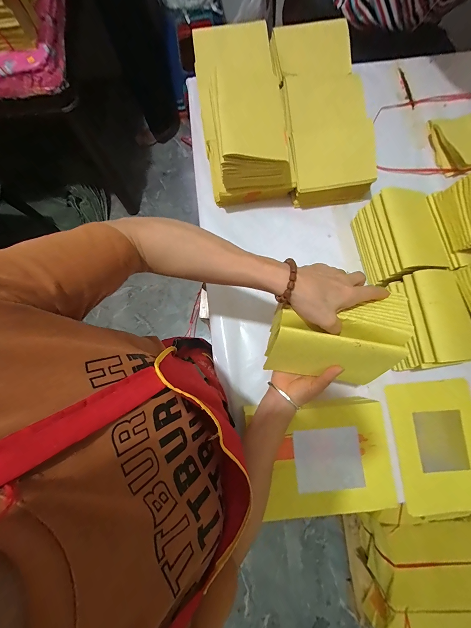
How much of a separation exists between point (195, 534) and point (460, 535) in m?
1.157

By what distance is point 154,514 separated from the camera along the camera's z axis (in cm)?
17.9

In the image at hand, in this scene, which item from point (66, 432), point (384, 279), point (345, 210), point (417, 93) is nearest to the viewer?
point (66, 432)

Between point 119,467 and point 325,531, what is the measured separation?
1502 millimetres

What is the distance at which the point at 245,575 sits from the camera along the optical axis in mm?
1244

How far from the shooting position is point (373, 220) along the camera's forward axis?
501 mm

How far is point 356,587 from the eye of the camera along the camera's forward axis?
1164mm

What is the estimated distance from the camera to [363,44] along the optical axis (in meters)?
0.742

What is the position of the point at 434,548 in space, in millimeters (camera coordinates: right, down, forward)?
(670, 788, 860)

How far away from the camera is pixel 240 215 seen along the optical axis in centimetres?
59.1

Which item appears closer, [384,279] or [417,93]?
[384,279]

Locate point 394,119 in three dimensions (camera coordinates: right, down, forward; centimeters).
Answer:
(39.7, -48.5, 63.9)

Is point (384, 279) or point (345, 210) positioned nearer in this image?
point (384, 279)

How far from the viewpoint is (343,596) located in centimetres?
119.2

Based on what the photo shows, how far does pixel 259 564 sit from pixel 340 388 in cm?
131.1

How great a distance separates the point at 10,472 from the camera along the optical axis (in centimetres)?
13.2

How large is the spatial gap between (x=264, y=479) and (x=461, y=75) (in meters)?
1.011

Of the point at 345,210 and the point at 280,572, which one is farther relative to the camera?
the point at 280,572

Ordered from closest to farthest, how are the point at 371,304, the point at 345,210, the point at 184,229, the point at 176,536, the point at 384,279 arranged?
the point at 176,536, the point at 184,229, the point at 371,304, the point at 384,279, the point at 345,210

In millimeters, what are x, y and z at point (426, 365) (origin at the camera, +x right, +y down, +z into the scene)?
(324, 88, 435)

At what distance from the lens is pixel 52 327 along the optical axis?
190 mm

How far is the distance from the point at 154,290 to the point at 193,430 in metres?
1.319

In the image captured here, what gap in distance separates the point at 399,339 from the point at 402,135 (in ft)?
2.062
